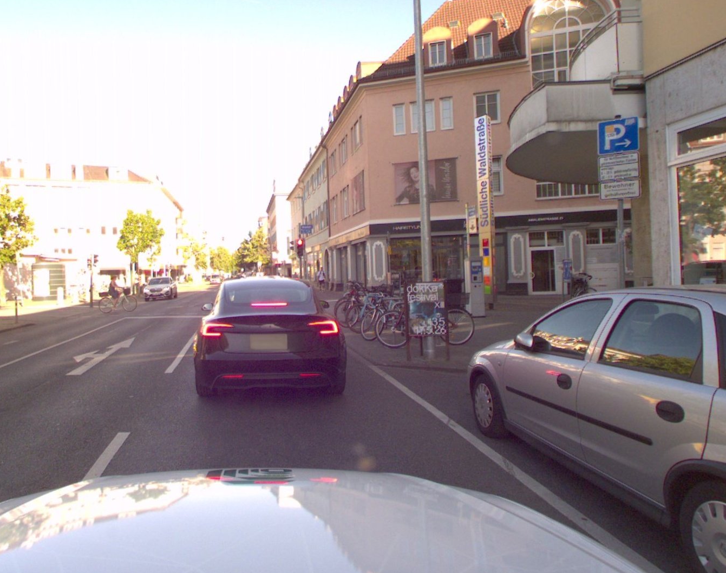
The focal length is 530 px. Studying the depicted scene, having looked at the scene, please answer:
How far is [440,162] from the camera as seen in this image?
27.5 meters

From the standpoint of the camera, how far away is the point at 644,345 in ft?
11.3

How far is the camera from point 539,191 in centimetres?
2715

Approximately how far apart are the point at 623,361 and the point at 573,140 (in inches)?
316

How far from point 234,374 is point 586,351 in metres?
3.39

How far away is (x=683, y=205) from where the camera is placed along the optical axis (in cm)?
946

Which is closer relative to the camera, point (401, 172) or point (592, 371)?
point (592, 371)

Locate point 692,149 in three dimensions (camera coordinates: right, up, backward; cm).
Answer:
(489, 213, -951)

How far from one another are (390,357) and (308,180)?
1725 inches

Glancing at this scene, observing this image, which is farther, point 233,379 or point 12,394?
point 12,394

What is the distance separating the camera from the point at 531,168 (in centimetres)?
1342

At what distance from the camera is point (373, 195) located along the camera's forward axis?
27974mm

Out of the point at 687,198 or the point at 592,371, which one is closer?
the point at 592,371

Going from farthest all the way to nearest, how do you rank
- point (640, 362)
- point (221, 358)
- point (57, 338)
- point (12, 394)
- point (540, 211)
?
point (540, 211)
point (57, 338)
point (12, 394)
point (221, 358)
point (640, 362)

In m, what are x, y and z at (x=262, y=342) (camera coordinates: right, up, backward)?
(-1.15, -0.62, -5.74)

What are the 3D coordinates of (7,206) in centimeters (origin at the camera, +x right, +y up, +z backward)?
(-2258, 497, -2907)

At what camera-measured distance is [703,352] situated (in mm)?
2993

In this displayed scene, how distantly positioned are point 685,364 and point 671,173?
7374 mm

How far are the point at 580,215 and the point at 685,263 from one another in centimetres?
1821

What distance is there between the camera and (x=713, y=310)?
3031 millimetres

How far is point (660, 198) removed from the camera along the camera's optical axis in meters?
9.64

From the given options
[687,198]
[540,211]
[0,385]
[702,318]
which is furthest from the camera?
[540,211]

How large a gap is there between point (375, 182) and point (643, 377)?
2535 cm
